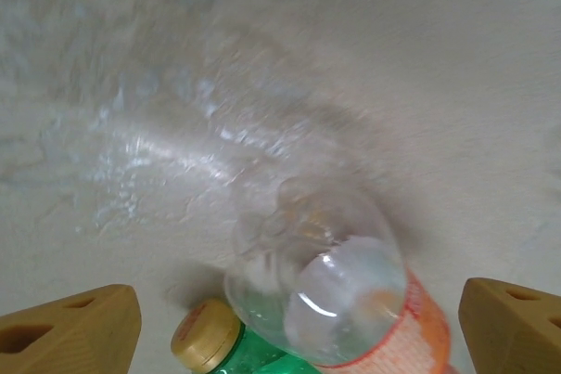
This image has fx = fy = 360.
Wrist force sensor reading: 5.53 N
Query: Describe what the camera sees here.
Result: A clear plastic bottle with an orange and white label lies near the bottom of the view, next to a green bottle with a gold-coloured cap. They are on a pale grey surface with shiny patches of reflected light. Two yellowish-brown gripper fingers show at the lower left and right edges.
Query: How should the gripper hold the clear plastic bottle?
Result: Gently, to avoid crushing it
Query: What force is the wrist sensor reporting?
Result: The wrist sensor is reporting 5.53 N.
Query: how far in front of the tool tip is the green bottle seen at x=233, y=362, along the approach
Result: Around 3.6 cm forward.
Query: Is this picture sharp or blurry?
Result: Somewhat blurry
